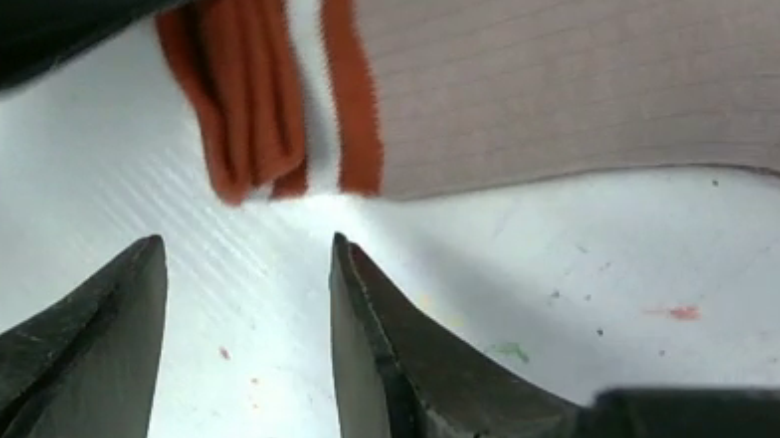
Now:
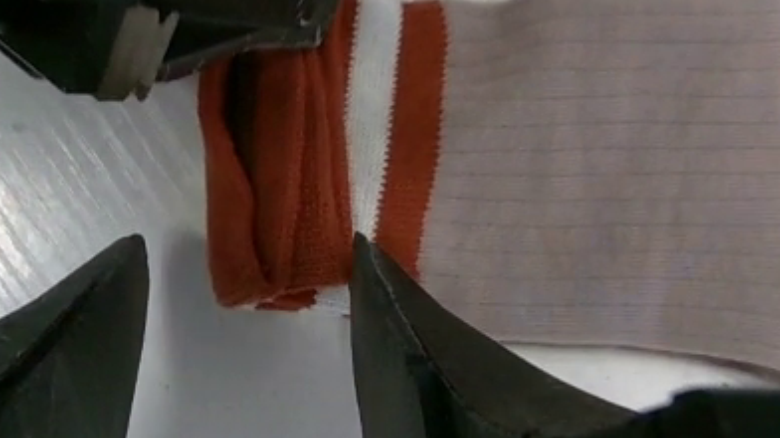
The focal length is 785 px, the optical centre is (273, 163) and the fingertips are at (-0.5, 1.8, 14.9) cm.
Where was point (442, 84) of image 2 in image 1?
out of view
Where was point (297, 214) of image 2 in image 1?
[250, 127]
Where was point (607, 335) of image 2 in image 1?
[566, 164]
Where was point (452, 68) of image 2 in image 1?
out of view
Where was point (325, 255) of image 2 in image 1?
[289, 150]
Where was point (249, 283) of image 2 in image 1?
[227, 188]
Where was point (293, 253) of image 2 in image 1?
[251, 158]
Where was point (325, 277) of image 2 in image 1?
[286, 169]
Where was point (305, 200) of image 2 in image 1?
[258, 112]
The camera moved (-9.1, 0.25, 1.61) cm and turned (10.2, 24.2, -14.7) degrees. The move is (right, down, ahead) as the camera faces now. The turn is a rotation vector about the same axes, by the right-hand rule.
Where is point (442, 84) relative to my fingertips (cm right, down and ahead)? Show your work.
In image 1: out of view, so can't triangulate
Depth ≈ 17.4 cm
Right of the camera = (x - centre x) * depth / focal length = (442 - 273) * 17.4 / 785 = 3.7 cm
Down from the camera = (y - centre y) * depth / focal length = (84 - 163) * 17.4 / 785 = -1.8 cm
Offset = (right, down, depth) - fingertips = (3.7, -1.8, 17.4) - (-0.5, 1.8, 14.9) = (4.2, -3.6, 2.5) cm
Is that point where the fingertips would close? no
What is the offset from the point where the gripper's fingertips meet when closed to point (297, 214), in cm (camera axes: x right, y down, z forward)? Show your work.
In image 1: (250, 127)
Lens distortion: small
Corrected for the turn = (250, 127) rotated by (-10.2, -24.2, 14.7) degrees = (-114, 220)
Parallax in x = -114 - 297 = -411 px
Pixels from centre = -114 - 273 = -387 px
Depth = (focal length * move right - pixels from centre * move ahead) / parallax = (785 * (-9.1) - (-387) * 1.61) / (-411) = (-7143.5 - (-623.07)) / (-411) = -6520.43 / (-411) = 15.9 cm
Right of the camera = (x - centre x) * depth / focal length = (297 - 273) * 15.9 / 785 = 0.5 cm
Down from the camera = (y - centre y) * depth / focal length = (214 - 163) * 15.9 / 785 = 1.0 cm
Offset = (right, down, depth) - fingertips = (0.5, 1.0, 15.9) - (-0.5, 1.8, 14.9) = (1.0, -0.8, 1.0) cm
Is that point where the fingertips would close? maybe
